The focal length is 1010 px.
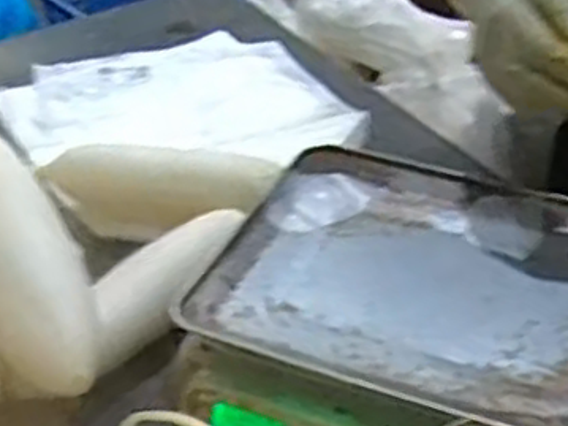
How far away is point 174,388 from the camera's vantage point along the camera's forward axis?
2.349 ft

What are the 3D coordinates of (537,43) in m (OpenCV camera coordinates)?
(0.177, -0.118, 0.695)

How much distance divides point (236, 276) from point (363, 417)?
0.465 ft

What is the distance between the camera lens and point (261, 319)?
0.69 metres

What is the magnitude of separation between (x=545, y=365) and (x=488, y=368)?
0.121ft

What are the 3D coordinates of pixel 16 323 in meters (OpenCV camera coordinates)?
(-0.185, 0.077, 0.715)

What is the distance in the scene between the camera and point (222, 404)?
0.69 meters

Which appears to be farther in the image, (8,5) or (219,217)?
(8,5)

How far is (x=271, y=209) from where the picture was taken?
78.6 centimetres

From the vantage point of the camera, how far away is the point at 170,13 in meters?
1.35

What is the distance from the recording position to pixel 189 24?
1.35m

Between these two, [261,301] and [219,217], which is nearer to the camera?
[261,301]

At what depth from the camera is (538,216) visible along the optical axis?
0.77 metres

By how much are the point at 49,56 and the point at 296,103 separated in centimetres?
38.2

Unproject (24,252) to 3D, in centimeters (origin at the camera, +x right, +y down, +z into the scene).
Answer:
(-19.0, 2.9, 75.8)

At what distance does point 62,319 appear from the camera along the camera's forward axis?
2.334ft

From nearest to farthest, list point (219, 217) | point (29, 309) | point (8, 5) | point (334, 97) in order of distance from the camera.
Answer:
point (29, 309) < point (219, 217) < point (334, 97) < point (8, 5)

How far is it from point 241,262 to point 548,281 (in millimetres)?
223

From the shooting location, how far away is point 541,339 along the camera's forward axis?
66.8 centimetres

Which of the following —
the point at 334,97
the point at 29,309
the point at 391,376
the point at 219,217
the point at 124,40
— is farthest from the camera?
the point at 124,40

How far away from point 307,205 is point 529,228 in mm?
172

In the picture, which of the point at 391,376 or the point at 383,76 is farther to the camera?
the point at 383,76

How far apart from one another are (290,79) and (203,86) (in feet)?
0.33
